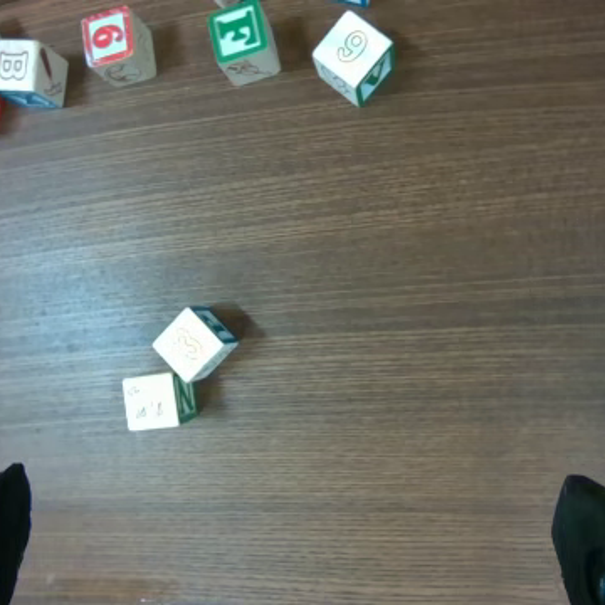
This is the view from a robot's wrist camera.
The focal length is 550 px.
* **pre-approach TCP alignment for the green-and-white cube seen at x=239, y=27:** left by 3.0cm; up by 8.4cm
* **TCP to the lettered cube seen at x=120, y=51 along tool axis:** 26.4cm
* **the lettered cube seen at x=120, y=51 L-R distance from jaws:** left by 9.9cm
* **TCP approach offset of the green-and-white cube seen at x=239, y=27:** 25.4cm
